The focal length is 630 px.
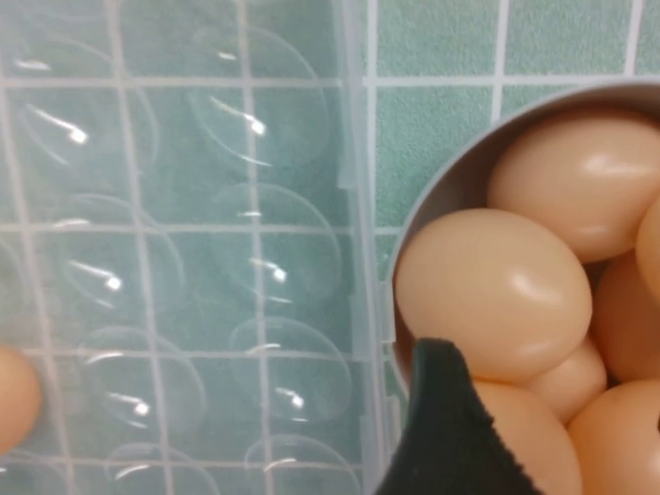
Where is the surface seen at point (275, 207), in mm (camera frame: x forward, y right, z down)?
(207, -18, -15)

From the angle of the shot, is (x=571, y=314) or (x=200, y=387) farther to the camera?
(x=200, y=387)

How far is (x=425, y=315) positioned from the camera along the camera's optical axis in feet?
0.53

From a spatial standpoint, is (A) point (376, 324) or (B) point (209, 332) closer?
(A) point (376, 324)

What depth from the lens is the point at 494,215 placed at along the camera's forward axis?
0.539ft

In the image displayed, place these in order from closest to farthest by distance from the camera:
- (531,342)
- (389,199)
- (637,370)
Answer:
(531,342) → (637,370) → (389,199)

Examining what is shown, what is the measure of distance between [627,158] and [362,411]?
0.12m

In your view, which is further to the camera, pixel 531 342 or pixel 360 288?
pixel 360 288

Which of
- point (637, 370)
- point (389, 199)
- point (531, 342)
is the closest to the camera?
point (531, 342)

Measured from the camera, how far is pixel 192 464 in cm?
24.3

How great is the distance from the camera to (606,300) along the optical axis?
0.18 metres

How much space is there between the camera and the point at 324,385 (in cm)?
22.7

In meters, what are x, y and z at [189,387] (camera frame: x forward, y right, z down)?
(0.232, -0.053, 0.049)

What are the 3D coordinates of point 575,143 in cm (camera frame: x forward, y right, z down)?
(16.6, 6.4, -2.9)

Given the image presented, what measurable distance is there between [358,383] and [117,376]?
8.9 cm

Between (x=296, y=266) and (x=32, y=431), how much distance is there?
0.12 meters

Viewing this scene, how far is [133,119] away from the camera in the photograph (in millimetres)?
201

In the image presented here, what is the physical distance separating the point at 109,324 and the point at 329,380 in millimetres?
81

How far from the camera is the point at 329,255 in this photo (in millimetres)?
210

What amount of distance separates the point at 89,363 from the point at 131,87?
0.334 feet

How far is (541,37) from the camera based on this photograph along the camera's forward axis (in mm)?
185

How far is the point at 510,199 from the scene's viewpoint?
17.6 centimetres

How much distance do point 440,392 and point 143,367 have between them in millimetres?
164
